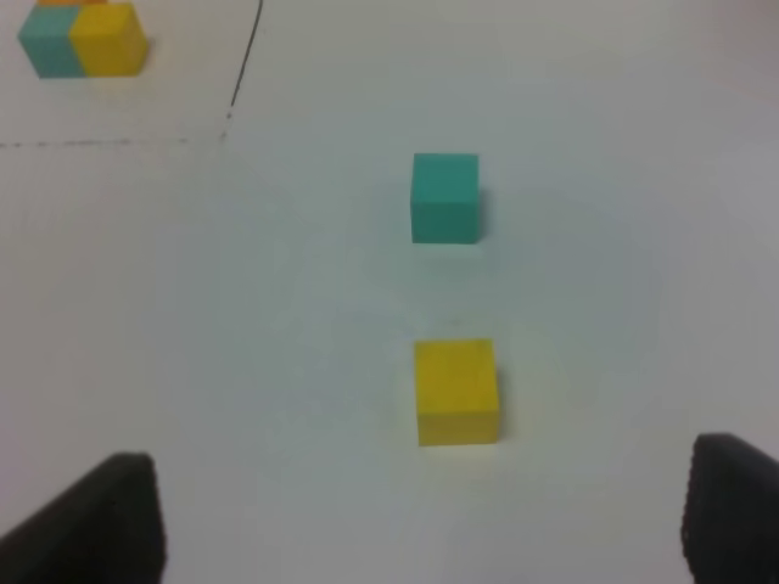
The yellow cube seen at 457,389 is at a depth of 36 centimetres.
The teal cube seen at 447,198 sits 32 centimetres from the gripper's fingertips.
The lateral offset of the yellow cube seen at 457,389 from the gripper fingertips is 3 centimetres right.
